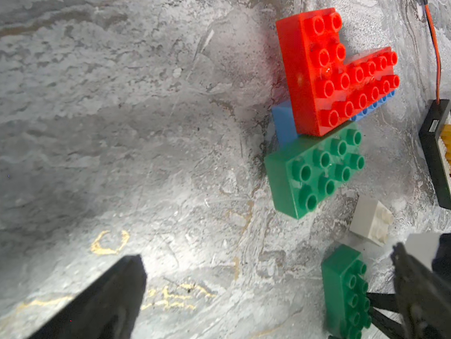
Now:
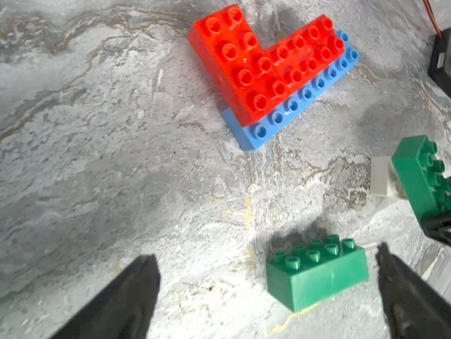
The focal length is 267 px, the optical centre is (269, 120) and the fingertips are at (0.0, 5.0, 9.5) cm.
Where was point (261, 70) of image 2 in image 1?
[341, 86]
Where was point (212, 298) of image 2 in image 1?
[187, 301]
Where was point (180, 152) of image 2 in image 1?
[204, 130]
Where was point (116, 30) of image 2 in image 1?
out of view
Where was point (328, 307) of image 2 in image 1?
[286, 331]
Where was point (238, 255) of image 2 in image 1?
[225, 260]
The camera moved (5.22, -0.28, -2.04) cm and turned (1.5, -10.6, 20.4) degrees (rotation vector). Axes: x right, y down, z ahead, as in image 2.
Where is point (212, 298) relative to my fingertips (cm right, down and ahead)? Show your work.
Match in image 1: (187, 301)
Lens distortion: small
Corrected for the turn = (187, 301) rotated by (-1.5, 10.6, -20.4) degrees = (305, 317)
Shift in x = 305 - 212 = 93 px
Pixels from centre = 305 - 269 = 36 px
Depth = (focal length · move right - pixels from centre · move ahead) / shift = (267 · 5.22 - 36 · (-2.04)) / 93 = (1393.74 - (-73.44)) / 93 = 1467.18 / 93 = 15.8 cm
Right of the camera ≈ -3.3 cm
Down from the camera ≈ 9.9 cm
From the fingertips = (right, down, depth) - fingertips = (-3.3, 9.9, 15.8) - (0.0, 5.0, 9.5) = (-3.3, 4.9, 6.3) cm
Between the fingers? no
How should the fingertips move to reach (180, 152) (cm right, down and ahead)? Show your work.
Match in image 1: (204, 130)
Lens distortion: small
Corrected for the turn = (204, 130) rotated by (-1.5, 10.6, -20.4) degrees = (262, 149)
Shift in x = 262 - 180 = 82 px
Pixels from centre = 262 - 269 = -7 px
Depth = (focal length · move right - pixels from centre · move ahead) / shift = (267 · 5.22 - (-7) · (-2.04)) / 82 = (1393.74 - 14.28) / 82 = 1379.46 / 82 = 16.8 cm
Right of the camera = (x - centre x) · depth / focal length = (180 - 269) · 16.8 / 267 = -5.6 cm
Down from the camera = (y - centre y) · depth / focal length = (152 - 120) · 16.8 / 267 = 2.0 cm
From the fingertips = (right, down, depth) - fingertips = (-5.6, 2.0, 16.8) - (0.0, 5.0, 9.5) = (-5.6, -3.0, 7.3) cm
Between the fingers? no
